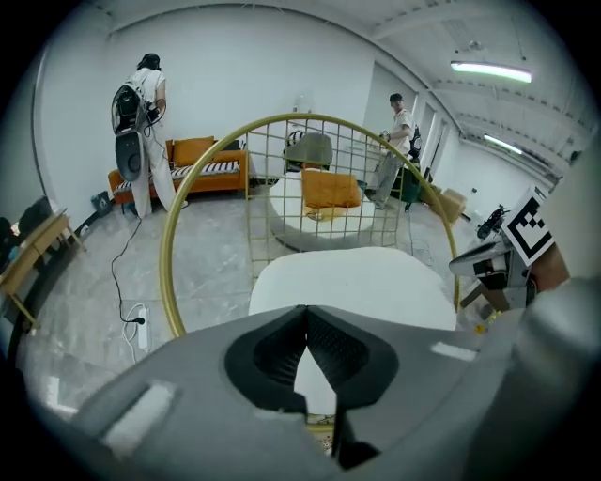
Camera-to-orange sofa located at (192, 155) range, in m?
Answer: 1.31 m
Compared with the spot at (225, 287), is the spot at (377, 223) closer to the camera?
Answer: no
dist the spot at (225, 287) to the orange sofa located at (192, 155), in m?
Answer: 1.67 m
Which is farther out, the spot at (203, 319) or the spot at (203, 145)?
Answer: the spot at (203, 145)
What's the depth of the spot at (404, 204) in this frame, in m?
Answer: 2.57 m
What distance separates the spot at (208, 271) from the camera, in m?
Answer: 0.73 m
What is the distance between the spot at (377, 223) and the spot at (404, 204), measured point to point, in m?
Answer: 1.65 m
